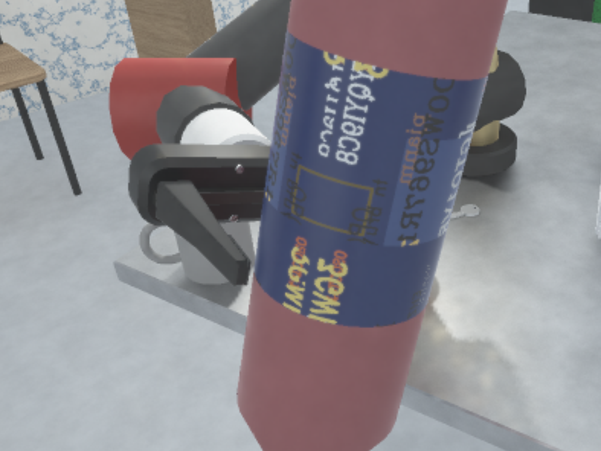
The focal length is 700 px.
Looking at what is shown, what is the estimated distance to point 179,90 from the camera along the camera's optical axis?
1.696 feet

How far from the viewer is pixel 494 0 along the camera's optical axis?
0.877 feet

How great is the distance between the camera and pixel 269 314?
0.331 m

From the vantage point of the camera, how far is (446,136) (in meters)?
0.284

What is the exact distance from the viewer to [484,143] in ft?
3.044

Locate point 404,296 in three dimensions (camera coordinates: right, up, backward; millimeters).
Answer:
(47, -32, -316)

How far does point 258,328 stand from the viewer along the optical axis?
341mm

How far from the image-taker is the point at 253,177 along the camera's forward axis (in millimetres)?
431

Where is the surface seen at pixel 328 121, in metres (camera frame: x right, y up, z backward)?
(0.012, 0.041, -0.282)

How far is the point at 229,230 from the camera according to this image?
0.760 meters

